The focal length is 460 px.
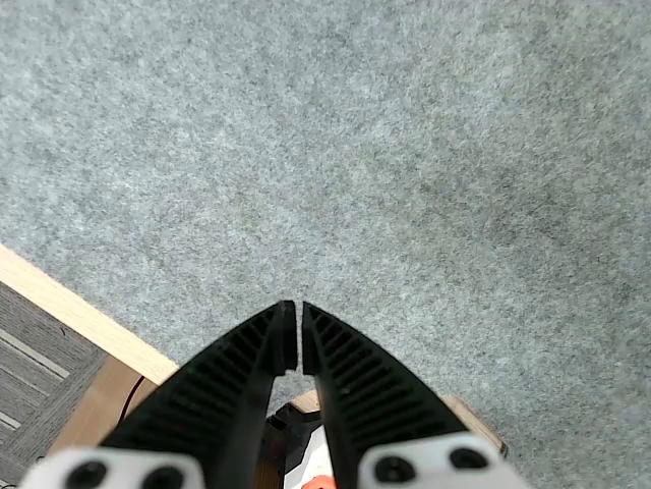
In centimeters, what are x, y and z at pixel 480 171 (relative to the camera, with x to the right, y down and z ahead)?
(7.1, -2.9, 19.7)

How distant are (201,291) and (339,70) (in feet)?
0.388

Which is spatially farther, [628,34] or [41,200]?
[41,200]

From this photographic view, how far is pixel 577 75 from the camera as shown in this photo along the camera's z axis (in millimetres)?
181

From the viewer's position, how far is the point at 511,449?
26.5 cm

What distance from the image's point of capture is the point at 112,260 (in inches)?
8.51

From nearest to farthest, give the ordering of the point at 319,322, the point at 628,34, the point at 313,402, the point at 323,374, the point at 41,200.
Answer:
the point at 323,374, the point at 319,322, the point at 628,34, the point at 41,200, the point at 313,402

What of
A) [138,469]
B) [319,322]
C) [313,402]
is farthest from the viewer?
[313,402]

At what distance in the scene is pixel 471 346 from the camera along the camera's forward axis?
0.233 meters

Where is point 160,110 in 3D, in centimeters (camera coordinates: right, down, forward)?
(-6.2, -5.2, 18.8)

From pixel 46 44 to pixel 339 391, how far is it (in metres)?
0.173

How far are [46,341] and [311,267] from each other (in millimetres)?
1438

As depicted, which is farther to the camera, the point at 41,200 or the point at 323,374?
the point at 41,200

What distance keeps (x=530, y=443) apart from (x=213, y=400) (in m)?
0.239

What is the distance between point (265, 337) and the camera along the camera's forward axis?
11.5 cm

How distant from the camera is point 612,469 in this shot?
271mm

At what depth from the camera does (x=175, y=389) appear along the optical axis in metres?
0.094

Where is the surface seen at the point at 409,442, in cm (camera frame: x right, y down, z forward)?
(1.6, 3.4, 7.9)

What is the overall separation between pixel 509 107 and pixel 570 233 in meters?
0.066

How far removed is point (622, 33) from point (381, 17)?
91 millimetres

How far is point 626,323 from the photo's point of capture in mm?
229

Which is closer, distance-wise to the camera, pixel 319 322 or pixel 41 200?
pixel 319 322

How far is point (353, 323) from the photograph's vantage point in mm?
229
